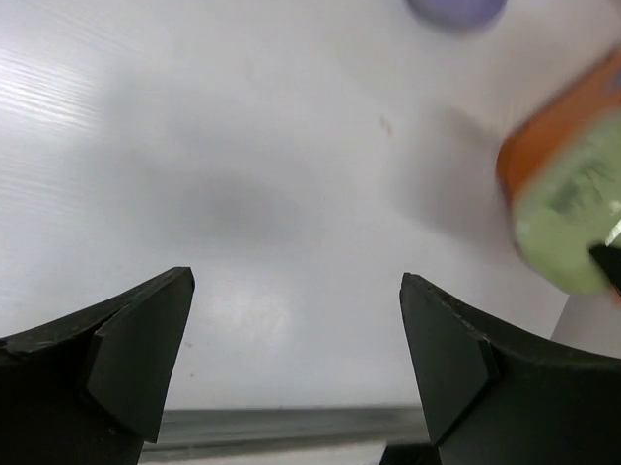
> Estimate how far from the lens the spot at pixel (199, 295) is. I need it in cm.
41.3 cm, roughly.
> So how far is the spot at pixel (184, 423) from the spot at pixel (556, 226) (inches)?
It comes to 17.5 in.
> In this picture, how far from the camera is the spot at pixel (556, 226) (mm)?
Depth: 329 mm.
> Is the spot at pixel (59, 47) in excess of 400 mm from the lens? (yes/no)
No.
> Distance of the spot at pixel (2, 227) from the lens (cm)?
32.0 cm or so.
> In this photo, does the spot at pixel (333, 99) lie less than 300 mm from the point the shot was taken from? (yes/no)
No.
